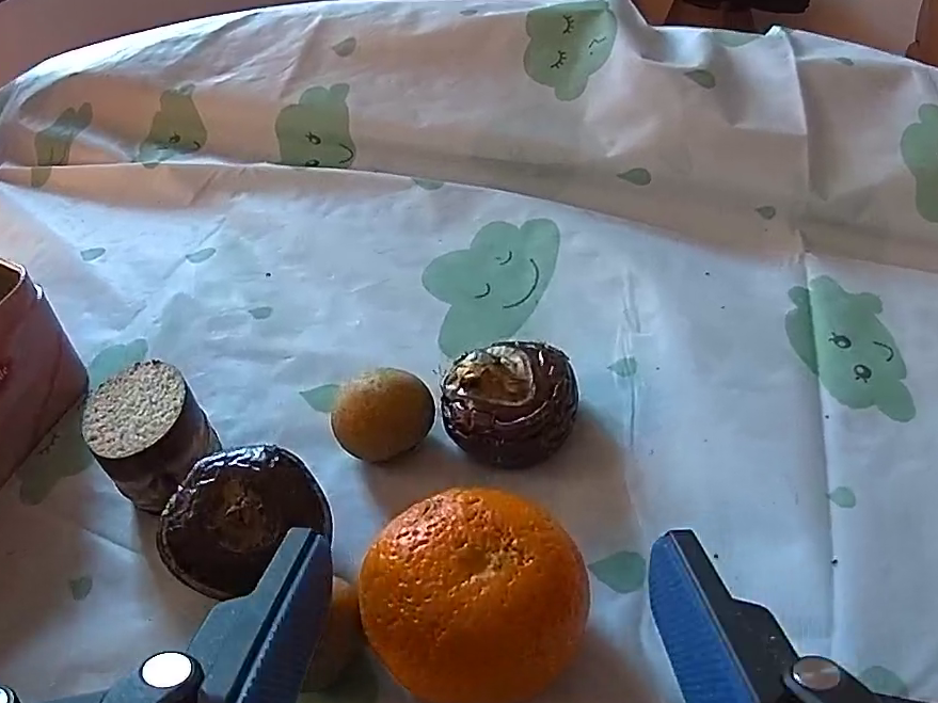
- If the robot must leave behind whichever item appears nearer the bottom of the photo, which of the small yellowish fruit at pixel x=344, y=634 or the small brown fruit at pixel x=381, y=415 does it take?
A: the small yellowish fruit B: the small brown fruit
- B: the small brown fruit
- A curtain is raised over the photo from its bottom edge. Which of the small brown fruit at pixel x=381, y=415 or the small yellowish fruit at pixel x=344, y=634 gets covered first?
A: the small yellowish fruit B: the small brown fruit
- A: the small yellowish fruit
